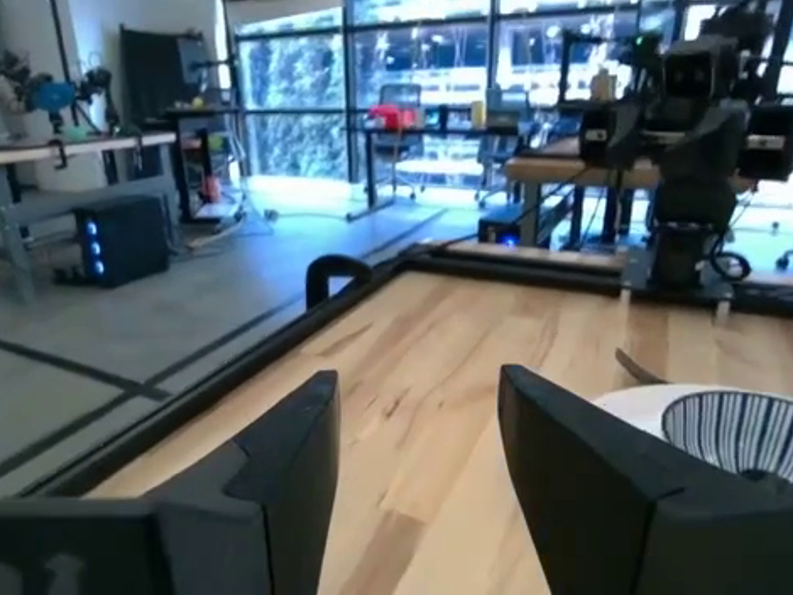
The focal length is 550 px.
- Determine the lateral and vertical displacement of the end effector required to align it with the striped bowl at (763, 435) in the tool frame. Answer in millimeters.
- Right 249 millimeters, down 150 millimeters.
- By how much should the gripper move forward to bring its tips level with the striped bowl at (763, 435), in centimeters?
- Roughly 20.7 centimeters.
